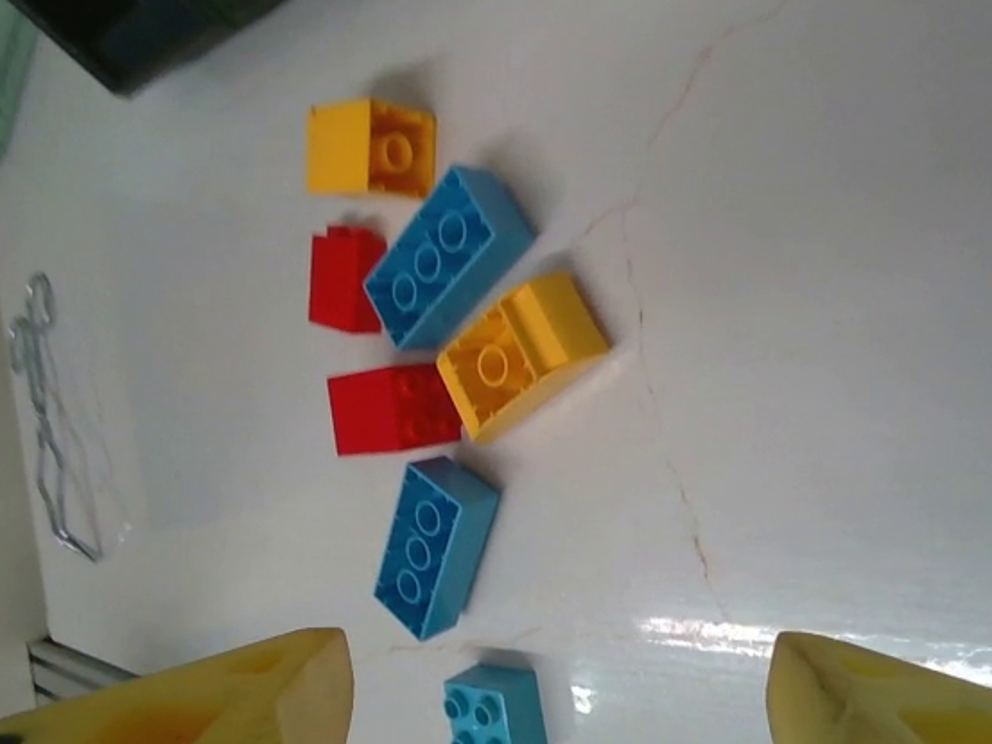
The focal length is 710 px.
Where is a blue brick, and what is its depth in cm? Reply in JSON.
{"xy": [469, 233], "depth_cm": 23.3}
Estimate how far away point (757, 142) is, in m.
0.191
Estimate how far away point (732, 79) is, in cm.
19.3
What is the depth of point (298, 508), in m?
0.356
